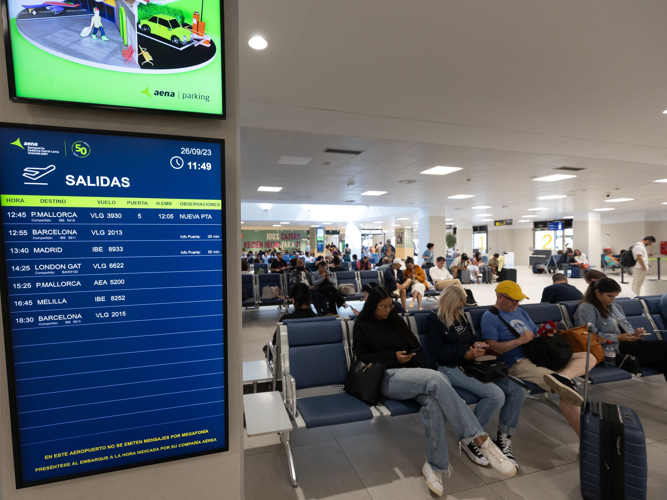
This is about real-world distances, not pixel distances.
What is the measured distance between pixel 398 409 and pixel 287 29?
3.08 m

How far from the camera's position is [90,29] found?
1.30 m

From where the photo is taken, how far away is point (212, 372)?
5.08 feet

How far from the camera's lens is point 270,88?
372 centimetres

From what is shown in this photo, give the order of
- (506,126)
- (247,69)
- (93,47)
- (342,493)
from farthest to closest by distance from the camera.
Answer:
(506,126) → (247,69) → (342,493) → (93,47)

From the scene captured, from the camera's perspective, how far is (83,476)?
4.56 ft

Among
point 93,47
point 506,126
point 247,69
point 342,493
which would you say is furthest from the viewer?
point 506,126

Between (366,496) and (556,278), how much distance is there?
4.62 m

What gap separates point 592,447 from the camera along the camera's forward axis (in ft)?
7.61

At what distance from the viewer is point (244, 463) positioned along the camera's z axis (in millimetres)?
2457

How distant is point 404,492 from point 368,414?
1.79 ft

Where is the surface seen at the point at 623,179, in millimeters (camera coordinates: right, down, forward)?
(8168, -1997, 9998)

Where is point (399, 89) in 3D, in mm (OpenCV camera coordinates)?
(727, -1784, 3802)

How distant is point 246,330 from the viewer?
6.83 metres

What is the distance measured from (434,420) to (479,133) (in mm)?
4469

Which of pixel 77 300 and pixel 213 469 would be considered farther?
pixel 213 469

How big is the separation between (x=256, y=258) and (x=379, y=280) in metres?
8.18

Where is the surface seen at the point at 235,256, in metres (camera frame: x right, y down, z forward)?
(-0.47, 0.03, 1.61)

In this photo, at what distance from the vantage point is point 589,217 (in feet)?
66.5

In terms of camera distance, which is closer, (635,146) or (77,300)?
(77,300)

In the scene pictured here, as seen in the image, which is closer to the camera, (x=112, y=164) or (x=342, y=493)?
(x=112, y=164)

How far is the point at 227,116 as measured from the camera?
160 centimetres

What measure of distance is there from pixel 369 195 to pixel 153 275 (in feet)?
36.3
